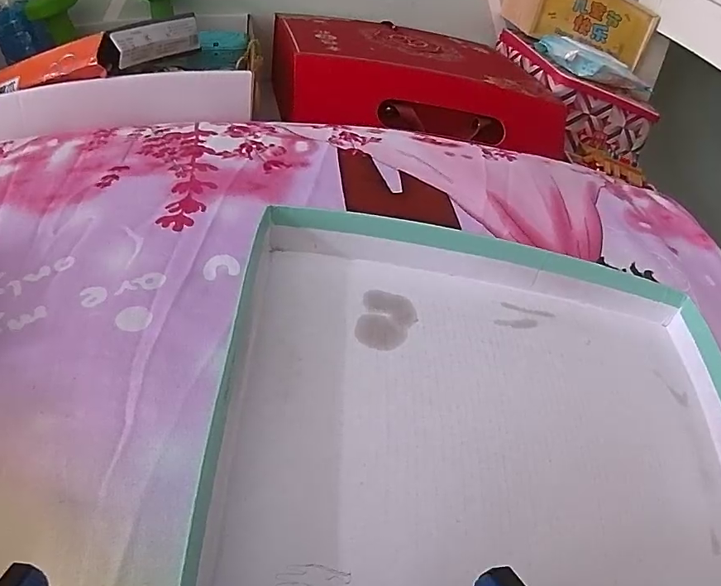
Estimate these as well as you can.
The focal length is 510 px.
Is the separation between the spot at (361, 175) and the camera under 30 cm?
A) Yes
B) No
B) No
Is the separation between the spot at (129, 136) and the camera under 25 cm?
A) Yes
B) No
B) No
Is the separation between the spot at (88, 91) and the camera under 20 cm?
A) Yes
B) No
B) No
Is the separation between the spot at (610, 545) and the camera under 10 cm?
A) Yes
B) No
B) No
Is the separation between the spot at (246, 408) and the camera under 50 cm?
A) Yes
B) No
A) Yes
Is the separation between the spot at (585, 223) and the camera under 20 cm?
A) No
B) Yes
A) No
